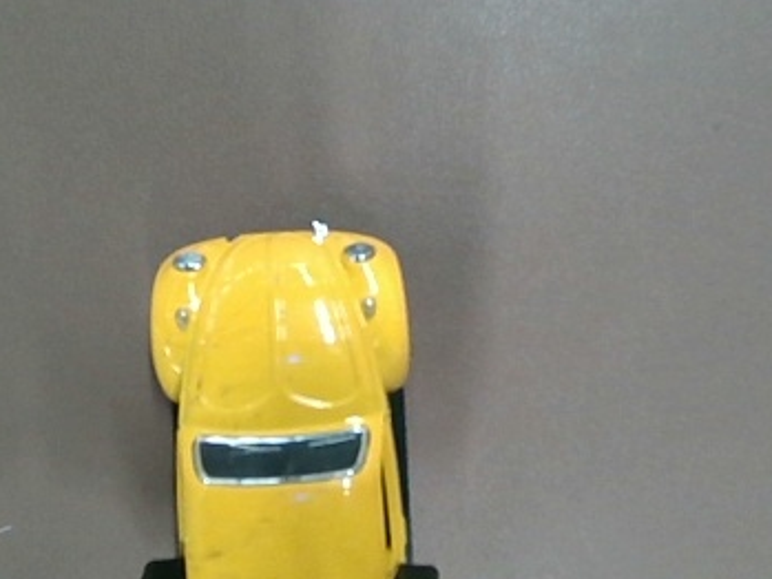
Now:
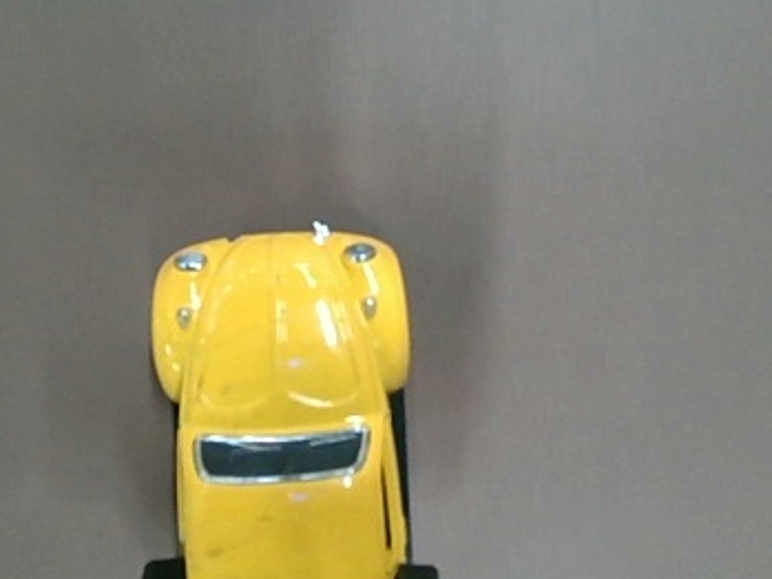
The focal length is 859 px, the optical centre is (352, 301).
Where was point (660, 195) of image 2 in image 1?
[660, 490]
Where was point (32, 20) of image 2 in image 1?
[56, 344]
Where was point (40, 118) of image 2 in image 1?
[67, 434]
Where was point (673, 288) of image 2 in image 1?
[673, 575]
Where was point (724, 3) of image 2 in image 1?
[719, 309]
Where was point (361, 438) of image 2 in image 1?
moved
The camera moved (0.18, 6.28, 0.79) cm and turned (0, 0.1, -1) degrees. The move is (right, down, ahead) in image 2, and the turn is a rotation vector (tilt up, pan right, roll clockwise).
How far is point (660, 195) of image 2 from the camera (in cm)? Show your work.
Match in image 1: (660, 490)
Lens distortion: small
Corrected for the turn = (660, 490) rotated by (0, -0.1, 1) degrees = (655, 495)
Parallax in y = 495 − 195 = 300 px
Pixels from centre = 495 − 301 = 194 px
Depth = (focal length × move down − pixels from centre × move ahead) ÷ parallax = (859 × 6.28 − 194 × 0.79) ÷ 300 = (5394.52 − 153.26) ÷ 300 = 5241.26 ÷ 300 = 17.5 cm
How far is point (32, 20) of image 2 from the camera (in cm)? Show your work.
Match in image 1: (56, 344)
Lens distortion: small
Corrected for the turn = (56, 344) rotated by (0, -0.1, 1) degrees = (54, 339)
Parallax in y = 339 − 20 = 319 px
Pixels from centre = 339 − 301 = 38 px
Depth = (focal length × move down − pixels from centre × move ahead) ÷ parallax = (859 × 6.28 − 38 × 0.79) ÷ 319 = (5394.52 − 30.02) ÷ 319 = 5364.5 ÷ 319 = 16.8 cm
